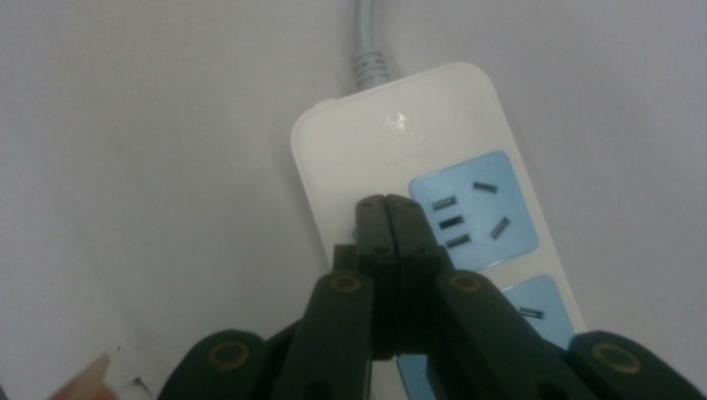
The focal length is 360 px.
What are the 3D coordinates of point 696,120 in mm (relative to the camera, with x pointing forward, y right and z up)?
(148, 141, 32)

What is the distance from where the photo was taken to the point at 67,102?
0.145 m

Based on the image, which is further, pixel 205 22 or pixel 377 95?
pixel 205 22

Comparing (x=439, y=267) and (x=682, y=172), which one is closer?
(x=439, y=267)

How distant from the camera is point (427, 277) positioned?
3.02 inches

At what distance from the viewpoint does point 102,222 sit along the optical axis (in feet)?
0.466

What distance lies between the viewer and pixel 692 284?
145mm

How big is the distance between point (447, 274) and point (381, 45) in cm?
10.8

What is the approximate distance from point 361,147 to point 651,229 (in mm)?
125

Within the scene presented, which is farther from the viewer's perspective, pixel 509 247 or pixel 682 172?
pixel 682 172

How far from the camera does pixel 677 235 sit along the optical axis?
0.478 feet

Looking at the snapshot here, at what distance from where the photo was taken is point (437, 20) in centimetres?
14.9

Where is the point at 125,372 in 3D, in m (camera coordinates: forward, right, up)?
(0.139, -0.088, -0.067)

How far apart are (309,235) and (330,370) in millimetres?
94

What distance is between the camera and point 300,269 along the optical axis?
0.468 feet

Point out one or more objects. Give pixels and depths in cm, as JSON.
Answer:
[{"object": "power strip", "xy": [417, 150], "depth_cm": 11.7}]

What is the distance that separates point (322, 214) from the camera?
116mm

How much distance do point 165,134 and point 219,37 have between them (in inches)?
1.77
